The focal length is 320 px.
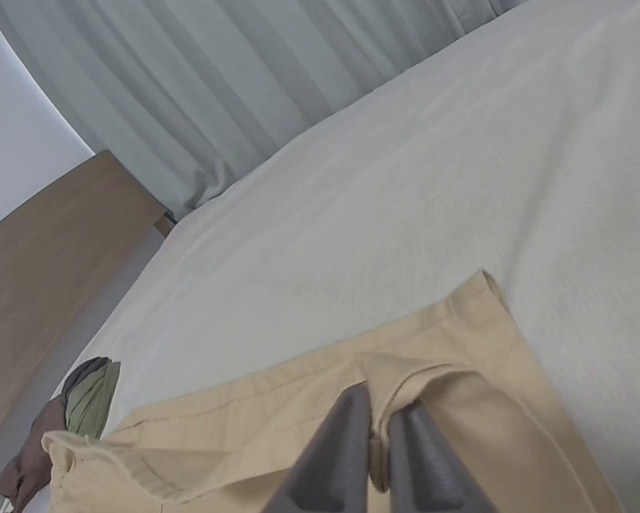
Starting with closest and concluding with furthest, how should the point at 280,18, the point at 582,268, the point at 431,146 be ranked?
the point at 582,268
the point at 431,146
the point at 280,18

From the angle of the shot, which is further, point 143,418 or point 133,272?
point 133,272

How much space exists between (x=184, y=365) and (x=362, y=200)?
281mm

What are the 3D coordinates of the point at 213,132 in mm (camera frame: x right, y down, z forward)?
(-418, -459, 1163)

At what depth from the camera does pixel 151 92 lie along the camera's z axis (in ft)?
3.60

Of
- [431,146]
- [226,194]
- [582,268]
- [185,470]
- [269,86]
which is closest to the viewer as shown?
[582,268]

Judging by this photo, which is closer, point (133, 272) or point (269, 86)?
point (269, 86)

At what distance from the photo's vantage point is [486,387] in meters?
0.10

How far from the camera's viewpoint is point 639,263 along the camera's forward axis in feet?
0.33

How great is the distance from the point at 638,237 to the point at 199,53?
4.086ft

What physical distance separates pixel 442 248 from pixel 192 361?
0.984 feet

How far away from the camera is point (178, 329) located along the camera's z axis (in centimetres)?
46.2

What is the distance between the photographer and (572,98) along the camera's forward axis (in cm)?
21.8

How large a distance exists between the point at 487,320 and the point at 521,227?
7.5cm

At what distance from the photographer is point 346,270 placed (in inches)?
10.96

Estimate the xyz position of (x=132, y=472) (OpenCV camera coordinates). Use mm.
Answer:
(-152, 170, 216)

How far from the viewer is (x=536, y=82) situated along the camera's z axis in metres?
0.28

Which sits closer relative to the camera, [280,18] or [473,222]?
[473,222]

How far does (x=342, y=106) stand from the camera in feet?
3.33

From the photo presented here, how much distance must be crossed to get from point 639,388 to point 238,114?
1.25 m

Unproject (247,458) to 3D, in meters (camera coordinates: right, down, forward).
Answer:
(-0.038, 0.100, 0.148)

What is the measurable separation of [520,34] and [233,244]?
0.68 m

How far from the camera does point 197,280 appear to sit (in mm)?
570
